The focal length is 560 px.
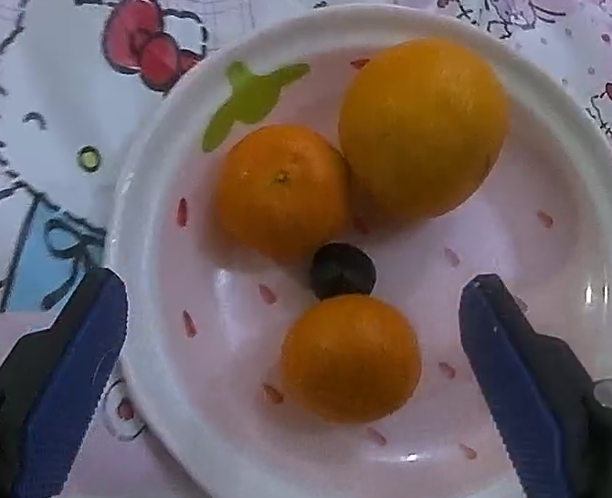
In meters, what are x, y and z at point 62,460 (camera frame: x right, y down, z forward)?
(-0.038, 0.036, 0.081)

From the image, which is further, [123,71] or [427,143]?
[123,71]

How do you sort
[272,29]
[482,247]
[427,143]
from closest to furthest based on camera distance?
[427,143]
[272,29]
[482,247]

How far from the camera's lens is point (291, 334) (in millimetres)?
175

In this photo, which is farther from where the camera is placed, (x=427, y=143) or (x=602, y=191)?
(x=602, y=191)

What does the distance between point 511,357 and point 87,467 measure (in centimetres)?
13.2

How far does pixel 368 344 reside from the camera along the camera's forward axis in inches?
6.52

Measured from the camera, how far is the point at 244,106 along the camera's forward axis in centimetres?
19.8

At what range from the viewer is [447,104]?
0.551 feet

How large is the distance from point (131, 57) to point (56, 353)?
0.146 metres

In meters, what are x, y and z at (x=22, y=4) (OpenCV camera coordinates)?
(-0.116, -0.094, 0.190)

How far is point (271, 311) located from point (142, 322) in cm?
4.8

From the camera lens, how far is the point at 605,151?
8.16 inches

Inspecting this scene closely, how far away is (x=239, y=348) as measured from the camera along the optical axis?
0.632 ft

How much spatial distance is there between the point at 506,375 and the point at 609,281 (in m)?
0.139

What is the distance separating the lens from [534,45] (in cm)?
24.1

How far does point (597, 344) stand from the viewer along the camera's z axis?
7.79 inches

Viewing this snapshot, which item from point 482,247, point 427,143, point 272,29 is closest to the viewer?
point 427,143

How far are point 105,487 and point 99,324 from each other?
0.087 m

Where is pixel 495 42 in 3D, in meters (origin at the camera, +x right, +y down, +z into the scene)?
(0.079, -0.082, 0.210)

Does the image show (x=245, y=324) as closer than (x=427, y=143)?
No

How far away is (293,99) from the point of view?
0.678 feet

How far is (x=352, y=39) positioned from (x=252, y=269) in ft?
0.313
